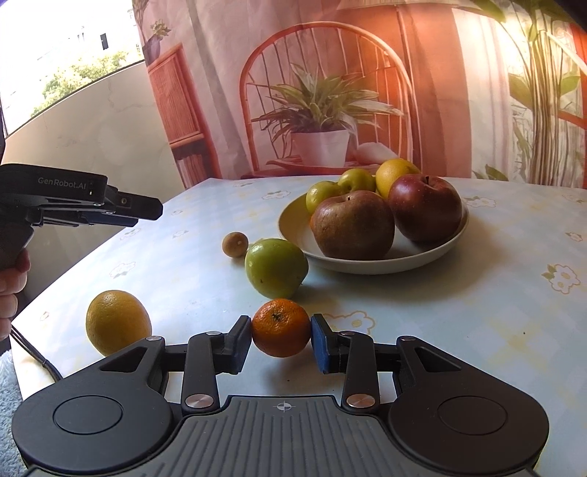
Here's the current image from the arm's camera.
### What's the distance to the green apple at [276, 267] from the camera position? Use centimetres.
19.2

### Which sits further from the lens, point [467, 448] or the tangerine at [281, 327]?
tangerine at [281, 327]

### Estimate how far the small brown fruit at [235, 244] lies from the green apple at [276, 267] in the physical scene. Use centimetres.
9.7

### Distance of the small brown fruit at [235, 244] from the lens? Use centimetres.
27.7

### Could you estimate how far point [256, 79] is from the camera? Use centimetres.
53.5

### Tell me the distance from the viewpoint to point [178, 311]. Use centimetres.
23.1

